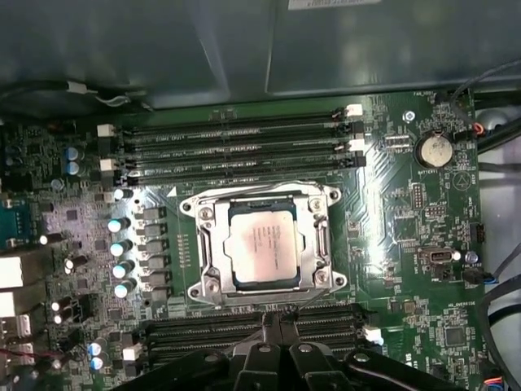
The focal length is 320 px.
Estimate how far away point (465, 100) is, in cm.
20.8
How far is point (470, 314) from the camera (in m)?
0.214
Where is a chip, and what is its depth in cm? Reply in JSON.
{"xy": [454, 334], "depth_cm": 21.4}
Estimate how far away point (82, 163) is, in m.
0.206
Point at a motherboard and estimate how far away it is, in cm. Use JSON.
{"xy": [158, 228], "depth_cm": 20.2}
